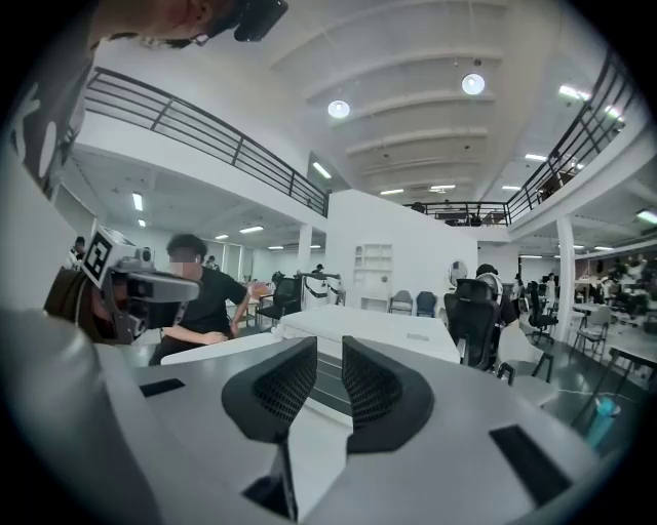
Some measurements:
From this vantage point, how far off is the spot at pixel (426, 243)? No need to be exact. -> 321cm.
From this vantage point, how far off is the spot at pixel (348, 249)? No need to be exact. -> 398cm.
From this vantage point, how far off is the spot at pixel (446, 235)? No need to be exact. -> 304cm.
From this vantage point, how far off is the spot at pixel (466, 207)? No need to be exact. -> 371cm.
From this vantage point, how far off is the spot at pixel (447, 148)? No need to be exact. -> 396cm.
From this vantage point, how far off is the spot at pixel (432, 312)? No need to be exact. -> 292cm.
